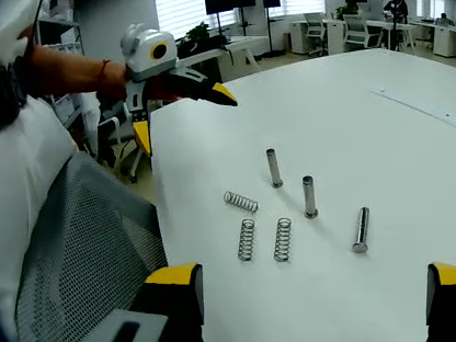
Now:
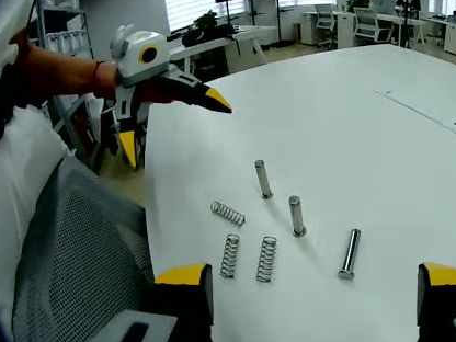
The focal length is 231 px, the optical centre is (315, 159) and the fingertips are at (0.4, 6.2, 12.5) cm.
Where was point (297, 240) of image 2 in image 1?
[310, 221]
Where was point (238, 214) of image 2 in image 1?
[251, 201]
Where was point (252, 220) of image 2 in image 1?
[265, 206]
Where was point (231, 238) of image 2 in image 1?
[246, 223]
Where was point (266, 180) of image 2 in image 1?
[277, 168]
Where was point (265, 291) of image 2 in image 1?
[283, 269]
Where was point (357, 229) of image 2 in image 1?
[365, 207]
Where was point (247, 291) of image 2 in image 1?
[264, 271]
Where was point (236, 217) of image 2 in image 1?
[249, 204]
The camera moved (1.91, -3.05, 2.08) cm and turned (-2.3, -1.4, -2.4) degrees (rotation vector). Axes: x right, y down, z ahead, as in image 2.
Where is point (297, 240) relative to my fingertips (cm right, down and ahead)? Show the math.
Same point in image 1: (310, 221)
Lens distortion: too large to triangulate
Depth by eye ≈ 25.9 cm
Right of the camera ≈ -2.1 cm
Down from the camera ≈ 9.4 cm
Offset = (right, down, depth) - fingertips = (-2.1, 9.4, 25.9) - (0.4, 6.2, 12.5) = (-2.5, 3.2, 13.4) cm
Between the fingers? no
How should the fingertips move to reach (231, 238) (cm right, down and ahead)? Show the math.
Same point in image 1: (246, 223)
Lens distortion: too large to triangulate
Depth by eye ≈ 25.4 cm
Right of the camera ≈ -10.1 cm
Down from the camera ≈ 9.4 cm
Offset = (right, down, depth) - fingertips = (-10.1, 9.4, 25.4) - (0.4, 6.2, 12.5) = (-10.5, 3.2, 12.9) cm
Between the fingers? no
